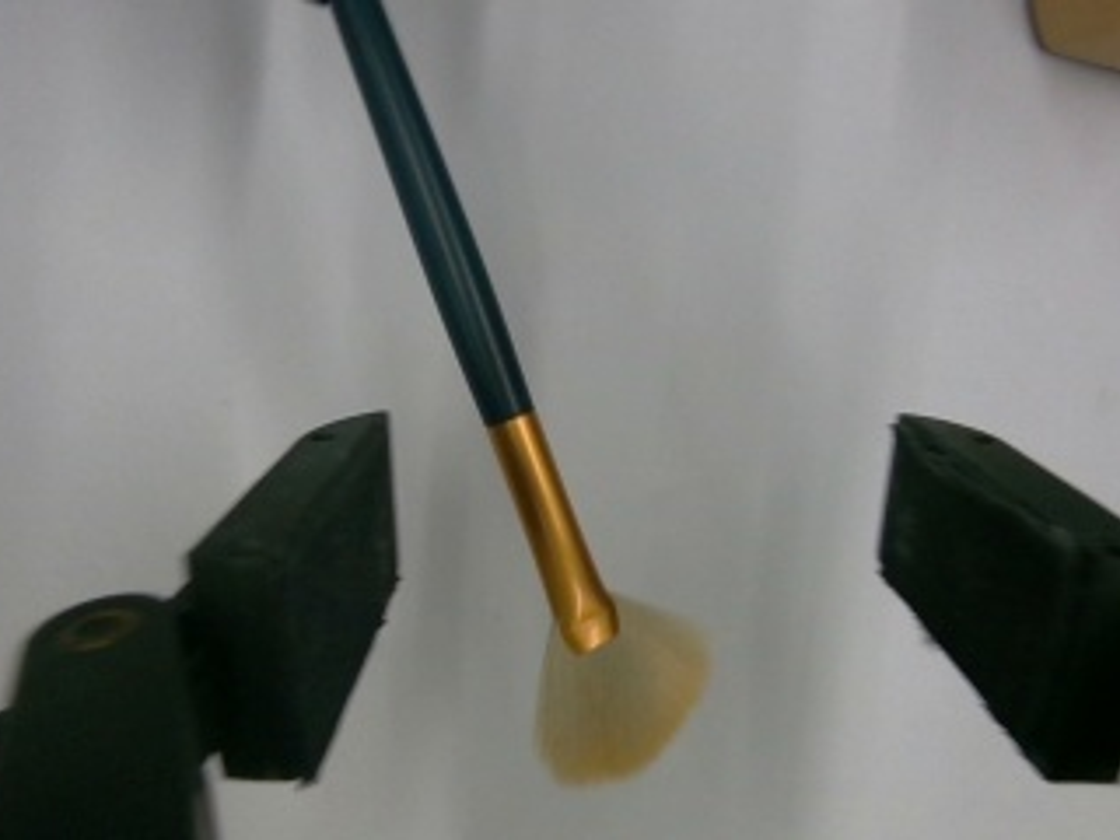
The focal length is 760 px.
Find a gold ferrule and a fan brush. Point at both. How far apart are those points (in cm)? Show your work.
Gold ferrule: pixel (547, 533), depth ~ 10.3 cm
Fan brush: pixel (512, 411), depth ~ 10.1 cm
Difference across the image ~ 1.7 cm
Depth difference = 10.3 - 10.1 = 0.2 cm
Total distance = sqrt(difference across the image**2 + depth difference**2) = sqrt(1.7**2 + 0.2**2) = 1.7 cm
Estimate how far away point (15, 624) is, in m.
0.136
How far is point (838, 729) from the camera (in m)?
0.189
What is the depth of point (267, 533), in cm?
6.7
